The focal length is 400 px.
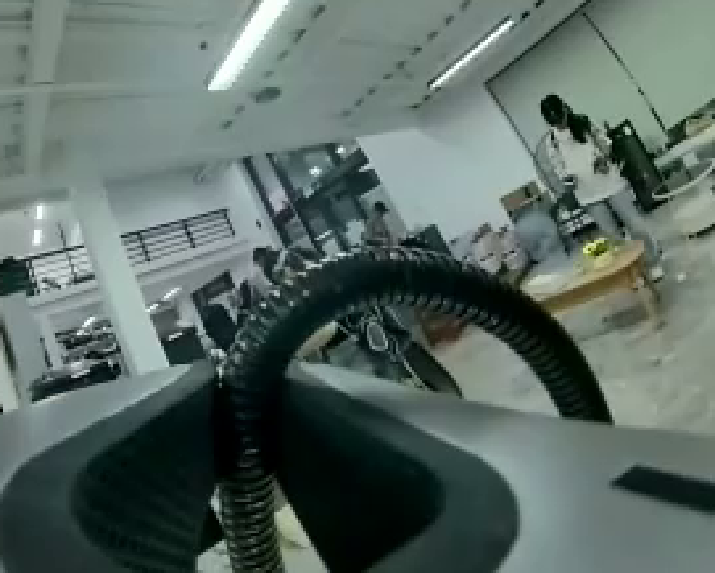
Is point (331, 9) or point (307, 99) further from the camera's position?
point (307, 99)

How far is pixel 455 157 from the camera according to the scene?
5.993m

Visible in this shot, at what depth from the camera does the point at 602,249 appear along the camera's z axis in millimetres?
2546

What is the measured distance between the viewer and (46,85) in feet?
4.392

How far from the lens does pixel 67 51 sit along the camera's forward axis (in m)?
1.414

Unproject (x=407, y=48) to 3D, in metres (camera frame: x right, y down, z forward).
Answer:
(0.638, -2.382, 3.720)

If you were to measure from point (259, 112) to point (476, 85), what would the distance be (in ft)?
12.035

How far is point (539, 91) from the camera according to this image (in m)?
5.232

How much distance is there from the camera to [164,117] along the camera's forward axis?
8.428 ft

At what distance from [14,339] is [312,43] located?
3532 mm

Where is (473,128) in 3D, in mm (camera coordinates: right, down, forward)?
(1812, -2245, 5742)

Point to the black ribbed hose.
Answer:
(431, 291)

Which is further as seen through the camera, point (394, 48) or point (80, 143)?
point (394, 48)

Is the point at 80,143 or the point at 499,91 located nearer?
the point at 80,143

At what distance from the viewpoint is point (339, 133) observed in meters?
4.651

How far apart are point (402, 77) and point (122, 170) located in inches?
134.59

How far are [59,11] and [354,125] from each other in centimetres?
412.6

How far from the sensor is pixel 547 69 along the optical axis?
507.3cm
